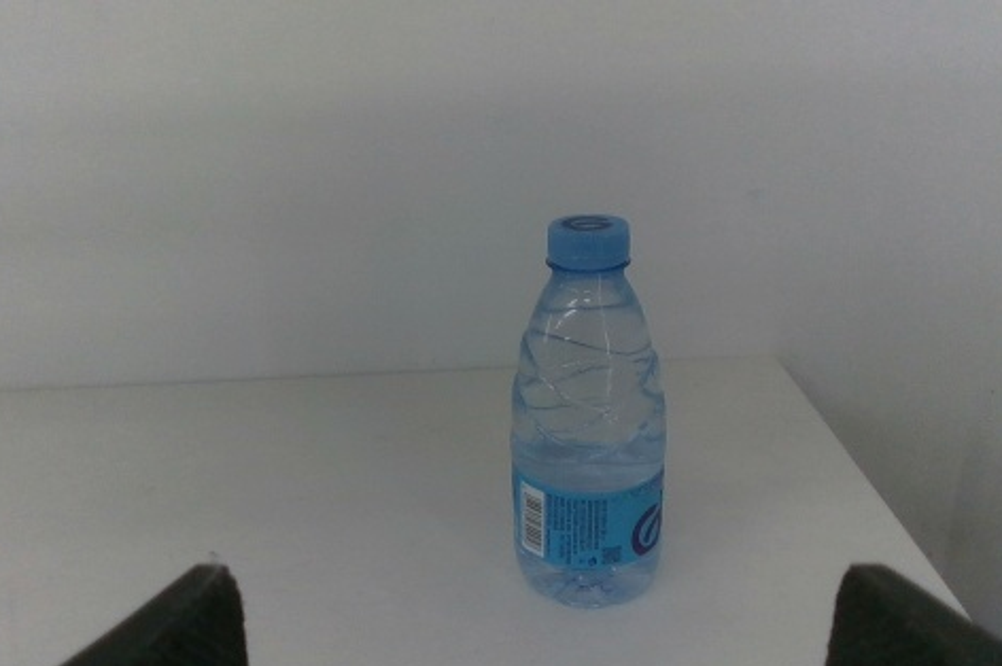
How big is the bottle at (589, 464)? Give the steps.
Real size ≈ 16.9 cm
Edges: (589, 215), (589, 605)
Apparent size = 605 - 215 = 390 px
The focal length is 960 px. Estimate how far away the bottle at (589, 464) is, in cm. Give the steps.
Distance = focal length × real size / apparent size = 960 × 16.9 / 390 = 41.6 cm
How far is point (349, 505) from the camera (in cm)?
50.8
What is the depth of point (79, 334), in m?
0.638
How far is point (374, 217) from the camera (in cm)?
60.9
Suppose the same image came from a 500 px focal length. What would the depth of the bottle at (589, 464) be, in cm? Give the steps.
Distance = focal length × real size / apparent size = 500 × 16.9 / 390 = 21.7 cm
